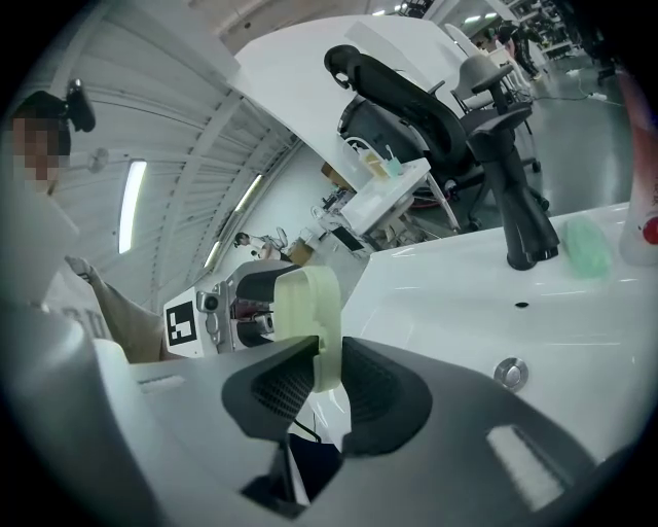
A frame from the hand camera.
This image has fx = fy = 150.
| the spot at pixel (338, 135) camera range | 1.2 meters |
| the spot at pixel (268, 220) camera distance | 4.9 meters |
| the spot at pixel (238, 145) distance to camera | 2.3 meters |
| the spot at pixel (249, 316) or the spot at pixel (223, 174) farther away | The spot at pixel (223, 174) |
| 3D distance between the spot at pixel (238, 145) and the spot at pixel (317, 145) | 2.2 meters |
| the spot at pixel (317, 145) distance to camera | 1.3 meters |
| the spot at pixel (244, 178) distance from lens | 3.3 meters |
